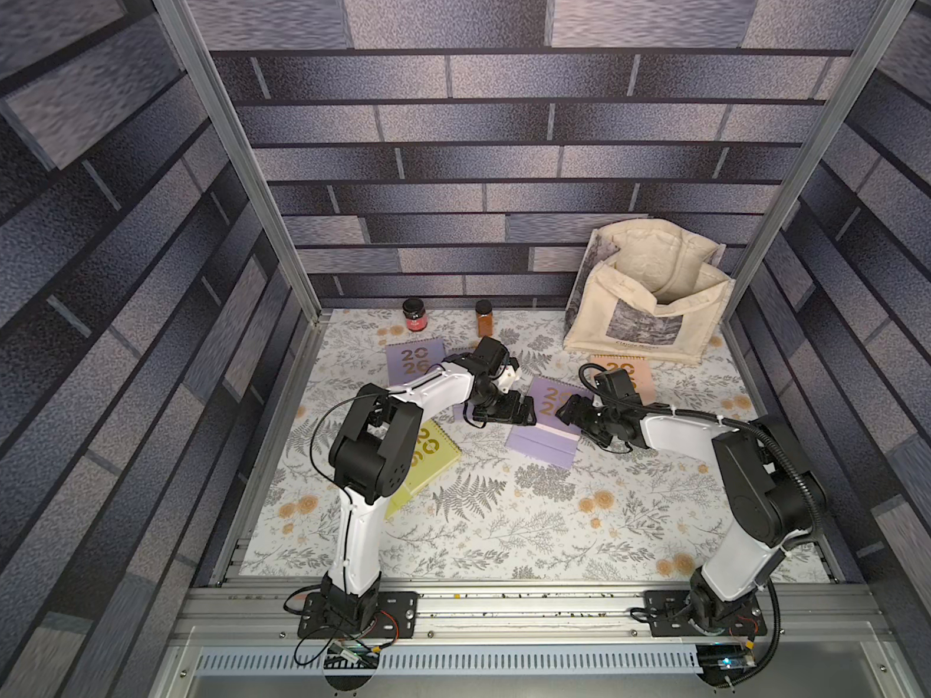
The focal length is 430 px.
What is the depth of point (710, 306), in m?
0.929
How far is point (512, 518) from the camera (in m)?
0.870
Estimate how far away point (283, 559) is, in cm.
82.0
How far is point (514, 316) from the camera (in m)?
1.227
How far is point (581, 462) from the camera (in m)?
0.945
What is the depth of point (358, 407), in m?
0.567
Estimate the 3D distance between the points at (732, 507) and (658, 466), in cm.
42.0
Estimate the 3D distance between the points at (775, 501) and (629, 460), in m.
0.469
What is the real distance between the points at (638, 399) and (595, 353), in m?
0.356
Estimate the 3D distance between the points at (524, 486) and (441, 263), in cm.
61.7
